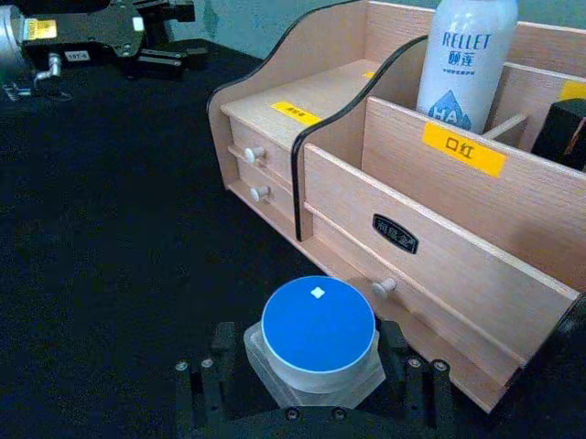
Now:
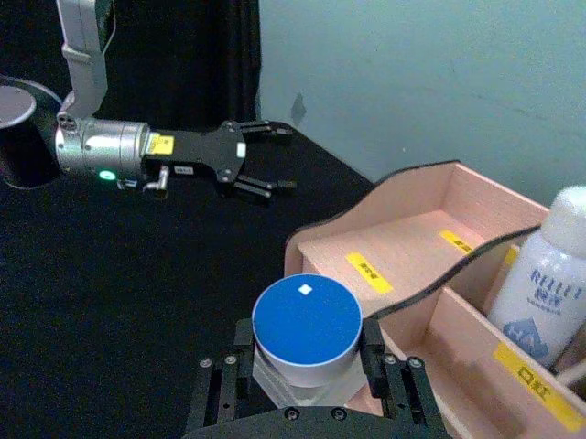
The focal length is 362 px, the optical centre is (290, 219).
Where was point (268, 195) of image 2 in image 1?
[179, 64]
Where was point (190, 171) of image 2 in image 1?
[86, 56]
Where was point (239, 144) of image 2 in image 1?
[135, 19]
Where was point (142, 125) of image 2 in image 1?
[8, 8]
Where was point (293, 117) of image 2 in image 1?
[207, 30]
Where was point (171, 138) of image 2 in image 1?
[53, 22]
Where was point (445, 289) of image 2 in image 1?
[371, 98]
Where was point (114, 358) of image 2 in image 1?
[53, 265]
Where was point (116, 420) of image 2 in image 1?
[67, 312]
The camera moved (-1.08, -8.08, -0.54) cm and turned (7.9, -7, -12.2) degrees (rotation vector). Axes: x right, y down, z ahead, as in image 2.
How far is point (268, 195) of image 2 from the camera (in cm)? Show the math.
Same point in image 1: (179, 64)
Lens distortion: small
Without the rotation = (179, 64) rotated by (-7.9, 7, 12.2) degrees = (257, 109)
Parallax in y = 109 − 195 = -86 px
Pixels from centre = 109 − 219 = -110 px
Depth = (focal length × move down − pixels from centre × move ahead) / parallax = (362 × (-8.08) − (-110) × (-0.54)) / (-86) = (-2924.96 − 59.4) / (-86) = -2984.36 / (-86) = 34.7 cm
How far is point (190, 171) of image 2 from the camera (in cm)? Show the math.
Same point in image 1: (86, 56)
Lens distortion: small
Without the rotation = (86, 56) rotated by (-7.9, 7, 12.2) degrees = (179, 89)
Parallax in y = 89 − 171 = -82 px
Pixels from centre = 89 − 219 = -130 px
Depth = (focal length × move down − pixels from centre × move ahead) / parallax = (362 × (-8.08) − (-130) × (-0.54)) / (-82) = (-2924.96 − 70.2) / (-82) = -2995.16 / (-82) = 36.5 cm
